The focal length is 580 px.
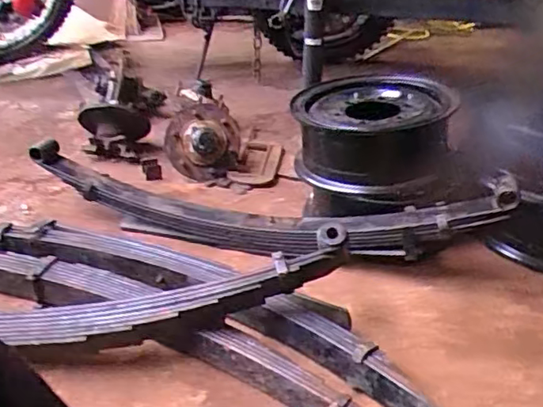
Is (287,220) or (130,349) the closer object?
(130,349)

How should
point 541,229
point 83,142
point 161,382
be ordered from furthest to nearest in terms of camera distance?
point 83,142 → point 541,229 → point 161,382

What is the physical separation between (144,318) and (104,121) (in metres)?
1.01

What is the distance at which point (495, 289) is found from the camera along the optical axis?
1.36 metres

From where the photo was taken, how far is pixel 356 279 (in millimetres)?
1373

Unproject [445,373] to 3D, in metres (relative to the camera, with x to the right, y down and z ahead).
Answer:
(0.339, 0.331, 1.134)

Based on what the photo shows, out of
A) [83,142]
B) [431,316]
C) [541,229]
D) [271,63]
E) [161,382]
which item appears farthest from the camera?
[271,63]

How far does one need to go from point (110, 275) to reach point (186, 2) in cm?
99.3

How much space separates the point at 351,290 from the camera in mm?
1329

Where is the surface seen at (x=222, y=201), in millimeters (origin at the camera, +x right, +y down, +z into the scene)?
(-149, -6, 1775)

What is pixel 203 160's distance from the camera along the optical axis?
5.814 feet

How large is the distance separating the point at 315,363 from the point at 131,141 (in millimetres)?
1065

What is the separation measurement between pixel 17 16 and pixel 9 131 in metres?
0.65

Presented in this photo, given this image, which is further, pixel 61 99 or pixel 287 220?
pixel 61 99

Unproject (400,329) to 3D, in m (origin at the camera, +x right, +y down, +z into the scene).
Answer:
(0.275, 0.267, 1.235)

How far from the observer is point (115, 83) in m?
2.13

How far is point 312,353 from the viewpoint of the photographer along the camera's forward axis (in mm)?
1136

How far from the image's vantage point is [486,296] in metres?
1.33

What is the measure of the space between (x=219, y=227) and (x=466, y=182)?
603mm

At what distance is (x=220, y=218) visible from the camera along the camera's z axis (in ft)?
4.83

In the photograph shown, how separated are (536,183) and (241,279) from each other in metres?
0.72

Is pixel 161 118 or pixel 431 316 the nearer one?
pixel 431 316

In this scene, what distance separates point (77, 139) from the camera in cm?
198.2
